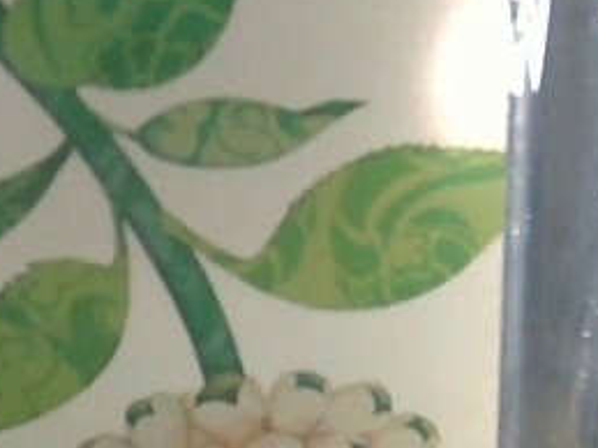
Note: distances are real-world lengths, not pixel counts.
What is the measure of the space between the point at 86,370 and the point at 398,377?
2.2 cm

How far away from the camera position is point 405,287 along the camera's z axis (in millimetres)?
66

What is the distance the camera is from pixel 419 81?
64mm

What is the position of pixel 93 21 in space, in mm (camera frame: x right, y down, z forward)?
(-14, -14, 60)

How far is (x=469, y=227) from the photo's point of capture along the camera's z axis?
0.217 ft

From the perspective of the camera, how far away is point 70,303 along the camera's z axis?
63 millimetres

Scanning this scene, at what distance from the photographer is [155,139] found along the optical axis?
0.204ft

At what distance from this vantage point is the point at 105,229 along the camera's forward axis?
2.47 inches

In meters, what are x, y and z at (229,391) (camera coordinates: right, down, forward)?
(-0.005, 0.012, 0.064)

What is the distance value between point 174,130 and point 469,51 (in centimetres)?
2.1

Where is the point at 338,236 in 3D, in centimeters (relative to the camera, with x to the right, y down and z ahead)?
(0.3, 0.1, 6.5)

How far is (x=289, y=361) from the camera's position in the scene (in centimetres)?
6.5

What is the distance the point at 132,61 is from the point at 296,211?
15mm

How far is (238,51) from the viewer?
2.44 inches

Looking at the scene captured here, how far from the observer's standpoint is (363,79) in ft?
0.21
